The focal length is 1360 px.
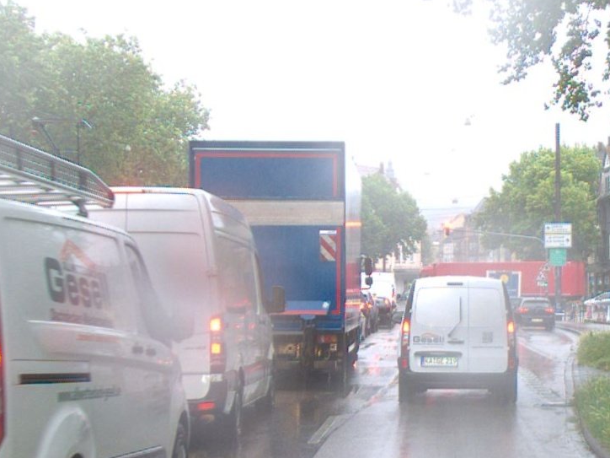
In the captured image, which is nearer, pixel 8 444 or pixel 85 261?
pixel 8 444

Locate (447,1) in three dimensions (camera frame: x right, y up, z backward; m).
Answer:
(2.31, 3.49, -21.96)

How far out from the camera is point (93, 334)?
7.26 metres

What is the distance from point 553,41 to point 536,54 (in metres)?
0.59

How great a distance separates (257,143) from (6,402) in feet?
54.6

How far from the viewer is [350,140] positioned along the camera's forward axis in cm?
2233

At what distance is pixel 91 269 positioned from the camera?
7.57 meters

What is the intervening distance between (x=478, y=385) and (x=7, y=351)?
13568 mm

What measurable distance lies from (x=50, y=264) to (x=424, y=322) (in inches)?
501

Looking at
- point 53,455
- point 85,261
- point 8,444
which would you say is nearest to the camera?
point 8,444

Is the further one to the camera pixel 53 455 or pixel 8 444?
pixel 53 455

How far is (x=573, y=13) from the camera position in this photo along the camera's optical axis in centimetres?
3520

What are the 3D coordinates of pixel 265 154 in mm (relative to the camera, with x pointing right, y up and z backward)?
(-614, 1150, -22482)

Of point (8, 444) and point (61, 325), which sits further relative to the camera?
point (61, 325)

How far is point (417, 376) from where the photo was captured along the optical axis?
19.0 m

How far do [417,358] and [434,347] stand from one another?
0.93ft

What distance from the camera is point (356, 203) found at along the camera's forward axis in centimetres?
2234

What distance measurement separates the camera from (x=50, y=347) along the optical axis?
6.59 metres

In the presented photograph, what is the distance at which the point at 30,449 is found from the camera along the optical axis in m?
6.22

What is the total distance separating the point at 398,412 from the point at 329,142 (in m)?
4.35

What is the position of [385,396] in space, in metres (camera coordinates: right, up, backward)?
(1.30, -2.60, -22.02)

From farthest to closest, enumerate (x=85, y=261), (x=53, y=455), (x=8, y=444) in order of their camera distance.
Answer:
(x=85, y=261) > (x=53, y=455) > (x=8, y=444)

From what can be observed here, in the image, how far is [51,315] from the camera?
6.65m
